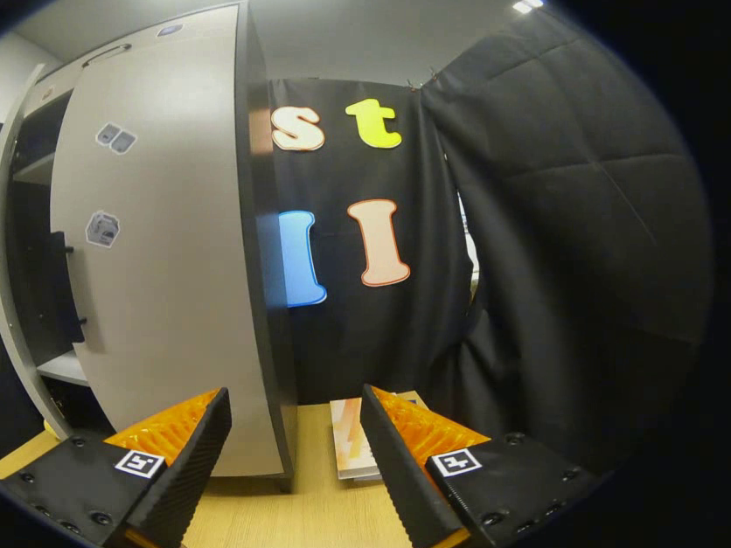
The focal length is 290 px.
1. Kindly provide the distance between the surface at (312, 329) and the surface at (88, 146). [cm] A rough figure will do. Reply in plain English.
My estimate is 79 centimetres.
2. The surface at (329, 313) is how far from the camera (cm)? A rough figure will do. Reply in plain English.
The depth is 87 centimetres.
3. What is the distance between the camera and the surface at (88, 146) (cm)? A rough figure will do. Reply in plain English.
The depth is 17 centimetres.
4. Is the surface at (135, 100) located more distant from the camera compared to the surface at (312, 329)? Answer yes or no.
No
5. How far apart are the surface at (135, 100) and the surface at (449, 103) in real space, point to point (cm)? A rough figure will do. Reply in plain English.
Roughly 106 centimetres.
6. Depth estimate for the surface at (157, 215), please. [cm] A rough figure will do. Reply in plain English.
The depth is 23 centimetres.
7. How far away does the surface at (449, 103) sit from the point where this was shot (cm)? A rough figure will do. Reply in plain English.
I'd estimate 88 centimetres.
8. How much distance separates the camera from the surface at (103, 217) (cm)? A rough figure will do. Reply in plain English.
That's 20 centimetres.
